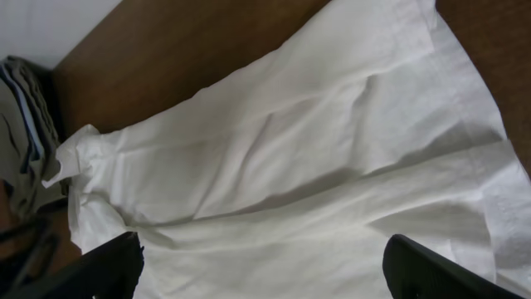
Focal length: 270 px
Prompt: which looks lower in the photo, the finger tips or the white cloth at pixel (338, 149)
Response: In the photo, the finger tips appear lower than the white cloth at pixel (338, 149).

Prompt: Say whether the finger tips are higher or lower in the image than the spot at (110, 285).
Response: In the image, the finger tips appear higher than the spot at (110, 285).

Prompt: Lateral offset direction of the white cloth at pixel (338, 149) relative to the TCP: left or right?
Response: Right, that's it.

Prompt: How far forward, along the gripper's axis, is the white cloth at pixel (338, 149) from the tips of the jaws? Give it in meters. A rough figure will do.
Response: 0.14 m from the fingertips.

